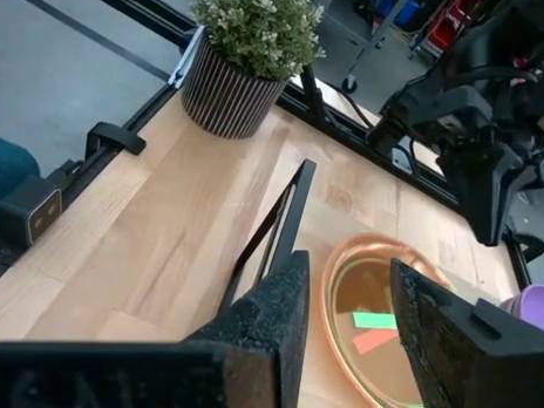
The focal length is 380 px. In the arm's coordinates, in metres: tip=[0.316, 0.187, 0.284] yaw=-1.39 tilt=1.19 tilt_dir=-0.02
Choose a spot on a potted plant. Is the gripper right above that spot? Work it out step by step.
Potted plant: at (253, 52)
Going straight down, the gripper lands: below the image
Offset right in the image ≈ -0.021 m
Offset up in the image ≈ 0.373 m
Image right, in the arm's axes = (cos(yaw), sin(yaw)) = (cos(-1.39), sin(-1.39)) = (0.180, -0.984)
Image up, in the arm's axes = (-sin(yaw), cos(yaw)) = (0.984, 0.180)
Move = offset right × image right + offset up × image up = -0.021 × (0.180, -0.984) + 0.373 × (0.984, 0.180) = (0.363, 0.088) m
Goal = tip + move = (0.316, 0.187) + (0.363, 0.088) = (0.679, 0.275) m
Distance to move = √(0.363² + 0.088²) = 0.374 m
Lined up (within 0.02 m)? 0.374 ≥ 0.02, so no
